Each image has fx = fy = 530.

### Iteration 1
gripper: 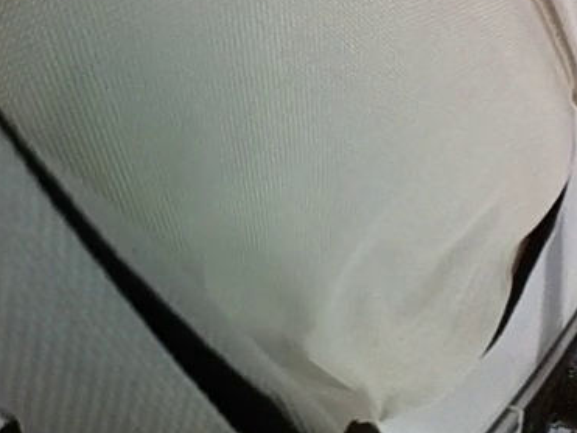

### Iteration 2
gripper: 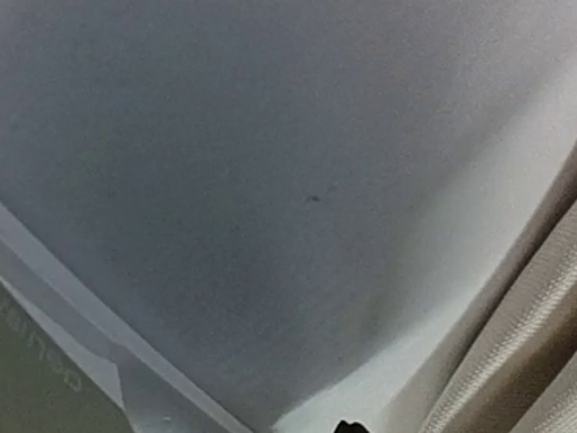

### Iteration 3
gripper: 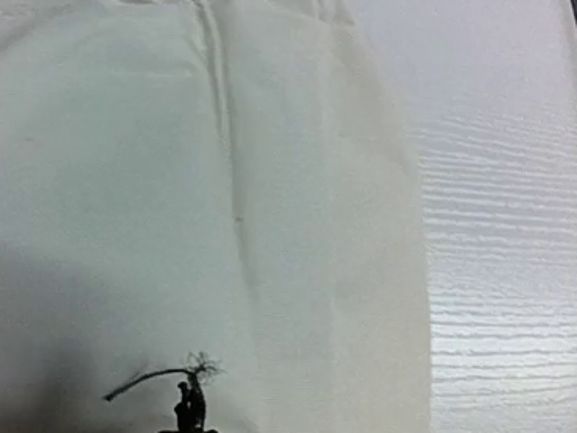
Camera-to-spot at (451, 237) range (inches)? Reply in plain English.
Approximately 8.8 inches.
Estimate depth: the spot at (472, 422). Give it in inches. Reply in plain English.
Maybe 8.0 inches.
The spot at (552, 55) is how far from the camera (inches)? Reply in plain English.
It's roughly 9.9 inches from the lens.
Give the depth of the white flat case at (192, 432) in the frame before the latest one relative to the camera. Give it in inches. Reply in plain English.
The white flat case at (192, 432) in the frame before the latest one sits about 3.6 inches away.
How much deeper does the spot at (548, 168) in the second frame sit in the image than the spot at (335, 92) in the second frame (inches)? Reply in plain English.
The spot at (548, 168) in the second frame is 1.0 inches farther back.
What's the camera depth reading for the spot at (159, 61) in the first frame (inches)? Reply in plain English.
About 5.1 inches from the camera.
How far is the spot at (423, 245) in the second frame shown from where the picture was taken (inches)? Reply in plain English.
Around 3.4 inches.
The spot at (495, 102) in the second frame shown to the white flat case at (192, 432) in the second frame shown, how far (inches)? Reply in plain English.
My estimate is 3.0 inches.
